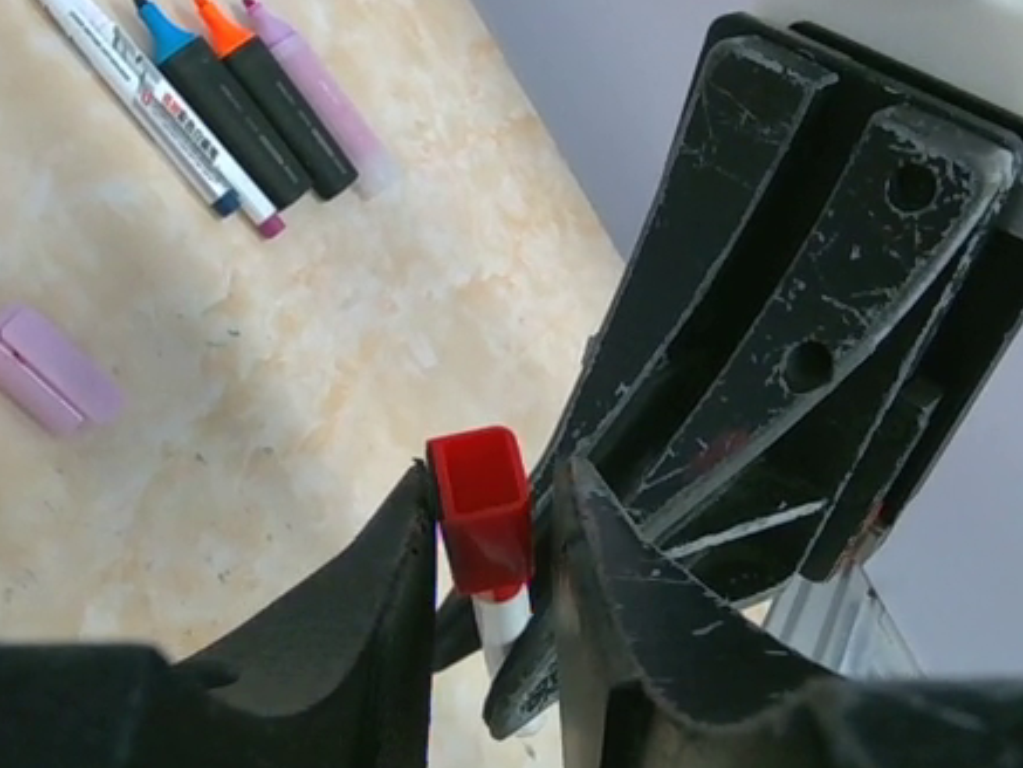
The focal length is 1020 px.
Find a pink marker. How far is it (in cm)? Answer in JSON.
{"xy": [289, 45], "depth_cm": 44.6}
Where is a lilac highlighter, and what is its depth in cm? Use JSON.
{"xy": [19, 350], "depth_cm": 29.7}
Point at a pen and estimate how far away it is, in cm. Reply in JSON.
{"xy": [158, 122], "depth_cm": 38.1}
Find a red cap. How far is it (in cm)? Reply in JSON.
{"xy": [474, 457], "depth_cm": 13.6}
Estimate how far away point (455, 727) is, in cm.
39.0
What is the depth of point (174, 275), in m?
0.37
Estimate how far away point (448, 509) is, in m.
0.13
